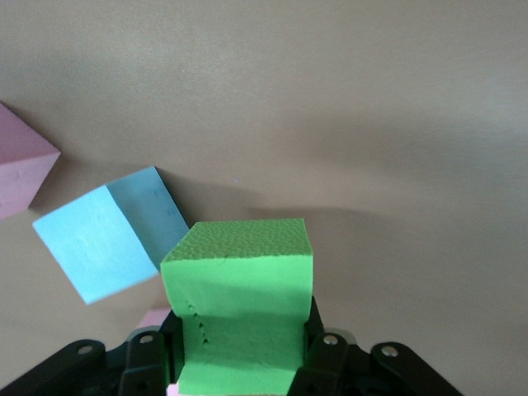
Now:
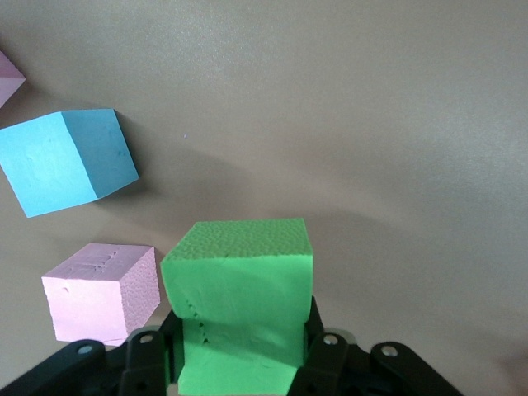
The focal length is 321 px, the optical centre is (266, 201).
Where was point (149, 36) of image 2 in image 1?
[181, 82]
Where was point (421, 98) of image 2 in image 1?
[507, 86]
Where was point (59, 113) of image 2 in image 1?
[104, 186]
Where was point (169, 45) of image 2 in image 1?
[204, 87]
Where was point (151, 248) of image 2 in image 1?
hidden
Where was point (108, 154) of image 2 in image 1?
[159, 217]
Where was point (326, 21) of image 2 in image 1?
[377, 23]
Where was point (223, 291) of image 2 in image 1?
moved
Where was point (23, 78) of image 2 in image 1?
[58, 153]
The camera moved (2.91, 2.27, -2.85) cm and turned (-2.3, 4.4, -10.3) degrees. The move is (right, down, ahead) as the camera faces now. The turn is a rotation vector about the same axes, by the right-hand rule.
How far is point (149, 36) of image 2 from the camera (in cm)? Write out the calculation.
Match in image 1: (181, 82)
Lens distortion: small
Without the rotation = (181, 82) rotated by (2.3, -4.4, 10.3) degrees = (177, 48)
Parallax in x = 177 - 149 = 28 px
Pixels from centre = 177 - 266 = -89 px
Depth = (focal length * move right - pixels from centre * move ahead) / parallax = (321 * 2.91 - (-89) * (-2.85)) / 28 = (934.11 - 253.65) / 28 = 680.46 / 28 = 24.3 cm
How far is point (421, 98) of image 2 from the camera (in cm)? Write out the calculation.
Match in image 1: (507, 86)
Lens distortion: small
Without the rotation = (507, 86) rotated by (2.3, -4.4, 10.3) degrees = (490, 119)
Parallax in x = 490 - 421 = 69 px
Pixels from centre = 490 - 266 = 224 px
Depth = (focal length * move right - pixels from centre * move ahead) / parallax = (321 * 2.91 - 224 * (-2.85)) / 69 = (934.11 - (-638.4)) / 69 = 1572.51 / 69 = 22.8 cm
